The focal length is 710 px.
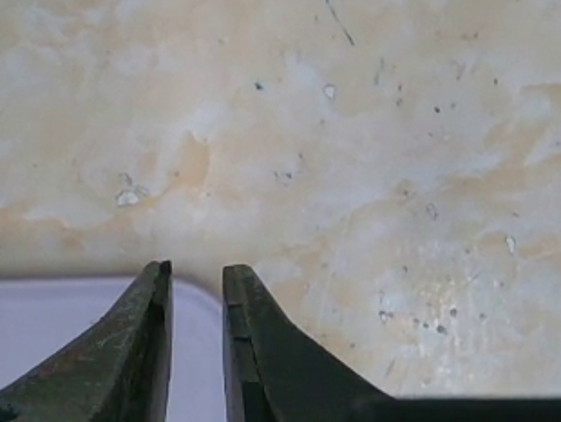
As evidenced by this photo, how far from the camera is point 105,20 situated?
26.1cm

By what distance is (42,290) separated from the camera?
0.25 m

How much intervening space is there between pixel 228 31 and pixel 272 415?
208 mm

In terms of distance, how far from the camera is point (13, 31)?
25.9 cm

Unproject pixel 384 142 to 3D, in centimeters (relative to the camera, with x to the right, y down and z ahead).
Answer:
(3.7, -2.5, 26.1)

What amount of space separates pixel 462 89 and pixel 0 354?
0.19m

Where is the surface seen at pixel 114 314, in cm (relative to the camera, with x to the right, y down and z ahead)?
(-2.7, 1.7, 11.5)

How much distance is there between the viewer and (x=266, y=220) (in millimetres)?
258

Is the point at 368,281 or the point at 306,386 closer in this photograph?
the point at 306,386

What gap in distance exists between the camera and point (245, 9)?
0.26 meters

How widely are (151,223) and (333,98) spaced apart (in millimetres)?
81

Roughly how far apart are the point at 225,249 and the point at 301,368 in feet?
0.54

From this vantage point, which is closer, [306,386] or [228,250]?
[306,386]

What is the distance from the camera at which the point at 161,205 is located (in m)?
0.26

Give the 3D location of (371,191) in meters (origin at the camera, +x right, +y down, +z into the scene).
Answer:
(0.032, -0.007, 0.260)

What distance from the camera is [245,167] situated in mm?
259

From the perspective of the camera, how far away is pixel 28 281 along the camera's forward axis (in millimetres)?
250

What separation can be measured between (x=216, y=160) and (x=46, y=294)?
3.08 inches

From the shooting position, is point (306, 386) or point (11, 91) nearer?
point (306, 386)

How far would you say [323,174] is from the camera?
0.852 ft

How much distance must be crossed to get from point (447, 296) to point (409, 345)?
22mm
